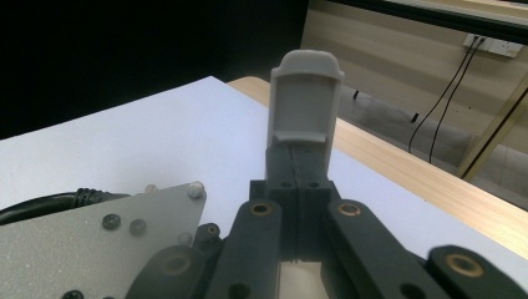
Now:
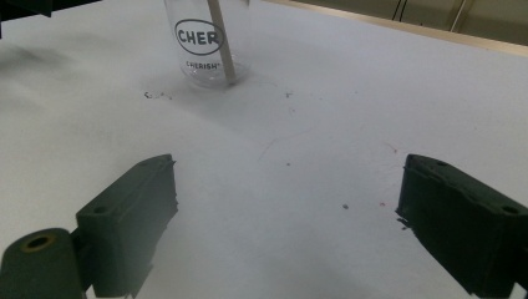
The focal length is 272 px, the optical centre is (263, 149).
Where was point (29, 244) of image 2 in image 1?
on the gripper
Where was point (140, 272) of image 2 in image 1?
on the gripper
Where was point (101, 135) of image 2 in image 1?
out of view
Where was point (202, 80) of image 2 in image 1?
out of view
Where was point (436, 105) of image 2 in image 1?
out of view
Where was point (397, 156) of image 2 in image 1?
out of view
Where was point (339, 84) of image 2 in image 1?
out of view
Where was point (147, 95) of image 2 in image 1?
out of view
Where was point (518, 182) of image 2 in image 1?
out of view
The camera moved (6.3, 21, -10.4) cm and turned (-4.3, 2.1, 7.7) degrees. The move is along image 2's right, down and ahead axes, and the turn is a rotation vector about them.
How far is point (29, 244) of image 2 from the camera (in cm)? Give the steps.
Same point in image 1: it moves with the camera, so can't triangulate
Depth by eye: about 5.7 cm
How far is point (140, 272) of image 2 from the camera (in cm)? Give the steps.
Same point in image 1: it moves with the camera, so can't triangulate
Depth by eye: about 7.1 cm
